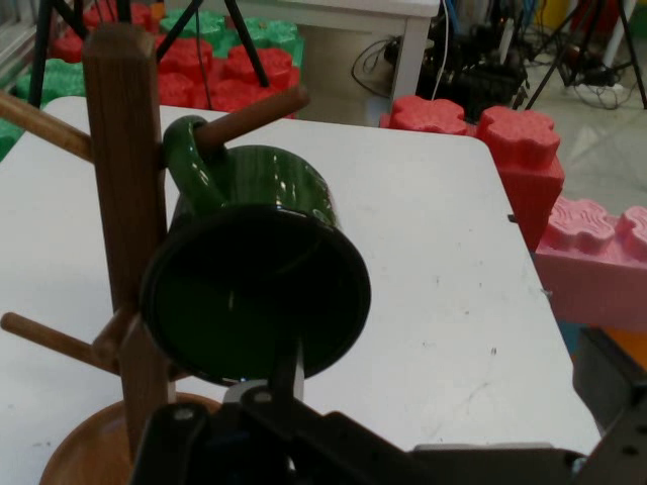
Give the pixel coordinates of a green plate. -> not in view
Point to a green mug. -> (258, 283)
